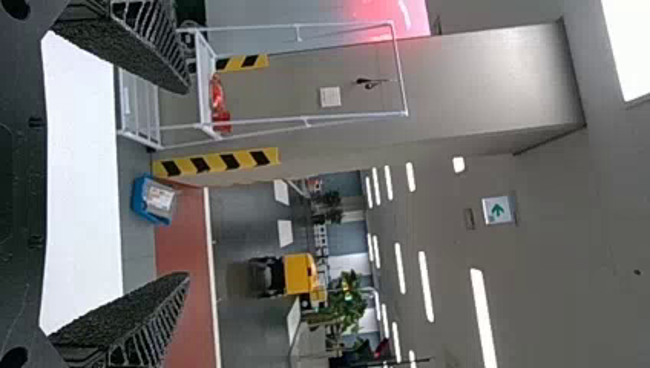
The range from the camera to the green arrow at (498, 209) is 2.87 metres.
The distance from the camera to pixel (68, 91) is 0.40 metres.
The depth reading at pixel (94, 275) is 0.41 metres.
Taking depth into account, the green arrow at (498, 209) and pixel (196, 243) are 2.56 metres apart.
